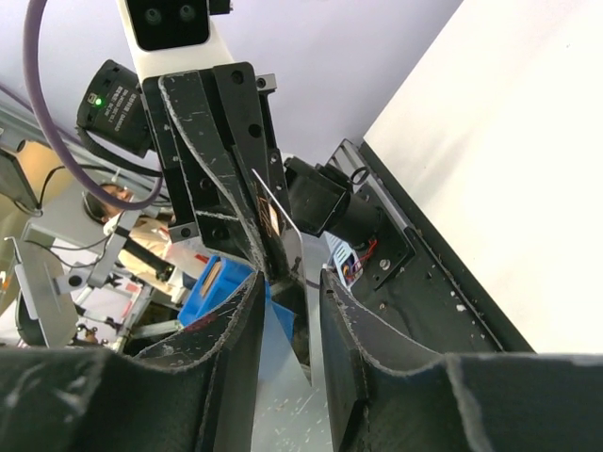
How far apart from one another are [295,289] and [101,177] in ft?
2.348

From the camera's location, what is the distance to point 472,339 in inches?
12.20

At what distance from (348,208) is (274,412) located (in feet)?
1.005

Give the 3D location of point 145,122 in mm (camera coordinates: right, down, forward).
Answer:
(-112, -77, 264)

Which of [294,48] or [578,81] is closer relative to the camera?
[578,81]

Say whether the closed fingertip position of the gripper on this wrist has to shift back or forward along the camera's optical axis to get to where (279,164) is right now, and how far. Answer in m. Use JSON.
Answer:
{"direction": "forward", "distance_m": 0.086}

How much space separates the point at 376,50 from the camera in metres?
0.683

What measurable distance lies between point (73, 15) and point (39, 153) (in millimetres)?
270

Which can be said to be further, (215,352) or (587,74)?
(587,74)

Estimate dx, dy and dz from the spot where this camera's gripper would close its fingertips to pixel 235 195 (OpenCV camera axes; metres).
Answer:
(-0.028, -0.036, 0.026)

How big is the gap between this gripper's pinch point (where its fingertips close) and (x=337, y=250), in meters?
0.430

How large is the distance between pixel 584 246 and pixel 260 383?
19.28 inches

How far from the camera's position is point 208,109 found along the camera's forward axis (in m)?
0.196

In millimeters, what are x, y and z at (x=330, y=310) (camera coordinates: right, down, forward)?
(8, 23, 104)

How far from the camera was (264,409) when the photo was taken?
0.550 m

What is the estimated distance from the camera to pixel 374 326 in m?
0.090

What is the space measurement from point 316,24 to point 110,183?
1.637 feet

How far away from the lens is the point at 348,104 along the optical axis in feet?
2.403

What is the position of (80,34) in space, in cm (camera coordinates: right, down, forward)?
(-36.8, -32.5, 60.7)

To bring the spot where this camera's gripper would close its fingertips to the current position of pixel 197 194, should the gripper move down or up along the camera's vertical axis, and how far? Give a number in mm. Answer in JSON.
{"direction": "up", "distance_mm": 40}

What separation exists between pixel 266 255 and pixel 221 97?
0.094 metres

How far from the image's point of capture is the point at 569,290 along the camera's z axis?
263mm

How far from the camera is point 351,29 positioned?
0.661m

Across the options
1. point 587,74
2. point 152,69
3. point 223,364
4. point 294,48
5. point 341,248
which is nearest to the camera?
point 223,364

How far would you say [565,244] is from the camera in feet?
0.918

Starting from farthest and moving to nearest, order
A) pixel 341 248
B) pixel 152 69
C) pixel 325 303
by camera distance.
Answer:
pixel 341 248 → pixel 152 69 → pixel 325 303
